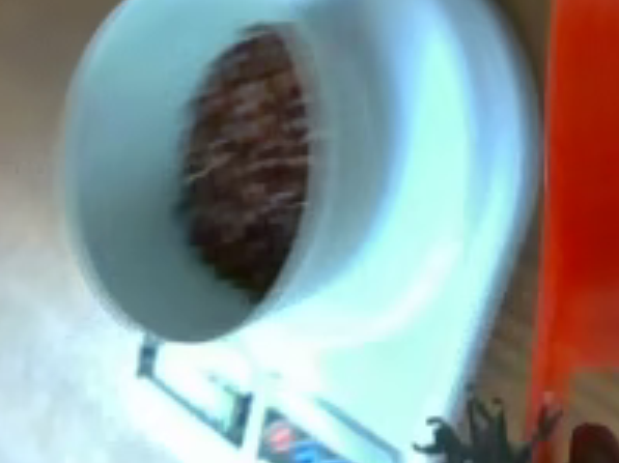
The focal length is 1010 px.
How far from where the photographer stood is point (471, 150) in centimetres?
31.8

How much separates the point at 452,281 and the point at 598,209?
249 mm

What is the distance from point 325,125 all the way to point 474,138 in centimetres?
5.1

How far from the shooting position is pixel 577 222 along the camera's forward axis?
0.302 ft

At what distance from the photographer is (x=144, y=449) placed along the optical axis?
1.601 ft

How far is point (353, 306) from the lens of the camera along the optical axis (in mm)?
354

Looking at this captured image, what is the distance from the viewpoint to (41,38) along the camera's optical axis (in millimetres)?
539

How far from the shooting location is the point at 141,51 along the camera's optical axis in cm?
37.2

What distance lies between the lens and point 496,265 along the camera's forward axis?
0.34m

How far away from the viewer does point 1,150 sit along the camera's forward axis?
562 millimetres

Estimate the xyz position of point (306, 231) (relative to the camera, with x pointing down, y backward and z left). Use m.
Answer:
(0.000, -0.300, 0.000)

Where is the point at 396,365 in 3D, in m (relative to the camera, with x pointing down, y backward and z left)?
(0.046, -0.358, -0.031)

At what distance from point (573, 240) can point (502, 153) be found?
9.32 inches

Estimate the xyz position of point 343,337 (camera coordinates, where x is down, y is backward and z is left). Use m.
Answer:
(0.037, -0.367, -0.014)

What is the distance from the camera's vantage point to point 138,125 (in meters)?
0.39
